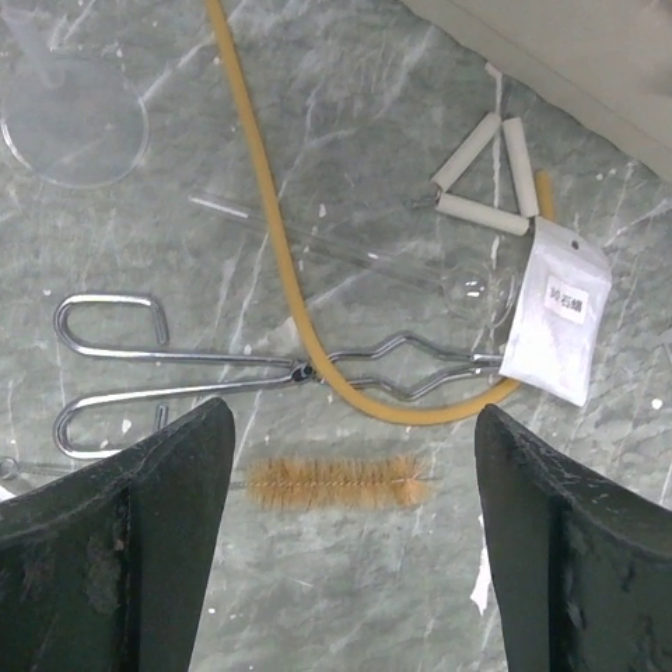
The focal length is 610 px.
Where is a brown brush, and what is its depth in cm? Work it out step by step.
Pixel: (290, 483)
Edges: (244, 484), (424, 482)
Size in pixels = √((424 - 244)² + (484 - 482)²) = 180 px
Actual size ≈ 9.1 cm
Depth = focal length × actual size / size in pixels = 610 × 9.1 / 180 = 30.8 cm
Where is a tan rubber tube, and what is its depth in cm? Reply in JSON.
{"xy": [394, 413], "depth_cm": 32.3}
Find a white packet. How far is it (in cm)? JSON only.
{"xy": [566, 273], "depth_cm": 34.1}
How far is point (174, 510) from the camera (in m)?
0.104
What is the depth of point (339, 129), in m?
0.319
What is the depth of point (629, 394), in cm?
37.3
